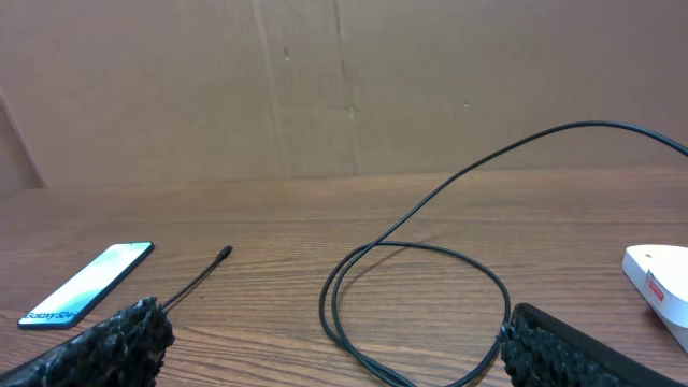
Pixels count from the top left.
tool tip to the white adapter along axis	6.4 inches
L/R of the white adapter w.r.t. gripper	right
